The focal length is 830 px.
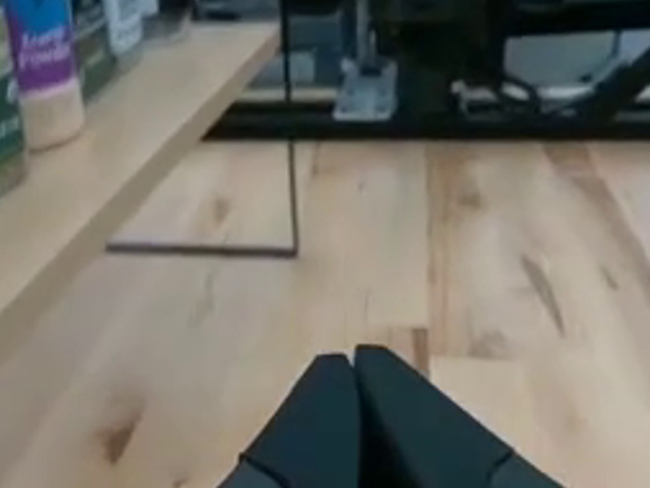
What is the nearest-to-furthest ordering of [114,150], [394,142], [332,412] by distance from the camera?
[332,412] → [114,150] → [394,142]

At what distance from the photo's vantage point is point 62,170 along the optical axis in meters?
0.226

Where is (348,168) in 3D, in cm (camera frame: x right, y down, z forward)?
(1.5, -5.5, 60.7)

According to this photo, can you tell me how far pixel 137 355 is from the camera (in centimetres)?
39.8

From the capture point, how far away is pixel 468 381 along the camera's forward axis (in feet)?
1.230

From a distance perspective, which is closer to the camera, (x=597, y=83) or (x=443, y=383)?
(x=443, y=383)

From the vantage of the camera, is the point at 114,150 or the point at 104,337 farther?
the point at 104,337

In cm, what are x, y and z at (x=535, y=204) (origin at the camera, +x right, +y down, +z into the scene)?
(13.4, -2.6, 54.3)

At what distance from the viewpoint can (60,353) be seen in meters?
0.401

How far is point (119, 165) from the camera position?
0.758ft

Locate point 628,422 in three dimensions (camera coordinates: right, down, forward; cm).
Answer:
(12.4, 7.3, 34.8)

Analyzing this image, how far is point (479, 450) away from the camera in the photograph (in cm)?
7.5

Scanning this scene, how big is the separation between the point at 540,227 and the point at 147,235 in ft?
0.789

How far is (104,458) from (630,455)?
0.685ft

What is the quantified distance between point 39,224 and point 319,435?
13.6 centimetres

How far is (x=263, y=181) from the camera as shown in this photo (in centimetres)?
58.6

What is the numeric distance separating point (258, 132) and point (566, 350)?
348 mm

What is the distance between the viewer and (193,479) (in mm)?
323

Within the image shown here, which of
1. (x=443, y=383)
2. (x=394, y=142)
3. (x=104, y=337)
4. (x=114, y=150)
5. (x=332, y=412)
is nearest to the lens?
(x=332, y=412)

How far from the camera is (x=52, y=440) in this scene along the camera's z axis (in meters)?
0.343

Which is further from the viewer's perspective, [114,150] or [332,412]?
[114,150]

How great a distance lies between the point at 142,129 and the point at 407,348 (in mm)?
190

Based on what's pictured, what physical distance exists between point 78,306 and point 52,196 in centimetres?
24.3
